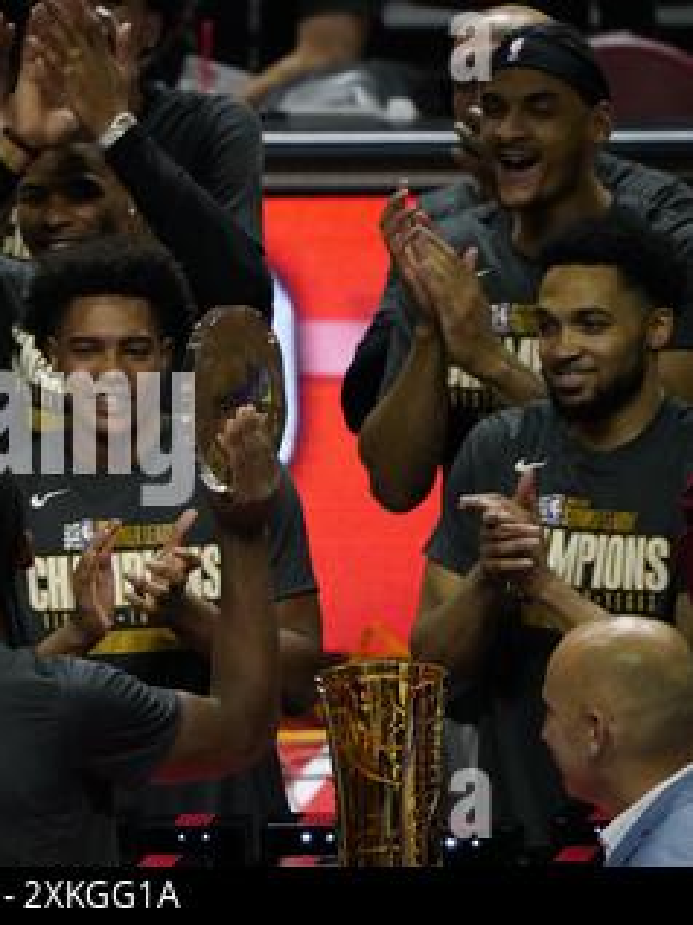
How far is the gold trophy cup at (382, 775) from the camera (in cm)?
864.9
